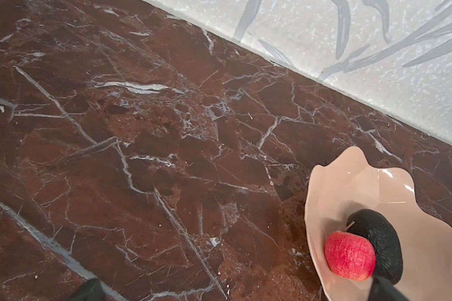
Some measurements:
<question>Pushing the red apple from its right side in the image, would it travel toward the middle or the edge of the photo? Answer in JSON.</question>
<answer>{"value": "the middle"}</answer>
<question>Which side of the photo is the red apple not on, left or right? Answer in JSON.</question>
<answer>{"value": "left"}</answer>
<question>If a perception system reported the dark pebbly avocado's side relative to the gripper in the camera view with left and right swapped by a bug, which side would it report, right or left? Answer in JSON.</question>
<answer>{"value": "left"}</answer>
<question>Which way should the camera pan to push the dark pebbly avocado out of the frame as quickly as possible: left or right? Answer in JSON.</question>
<answer>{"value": "left"}</answer>
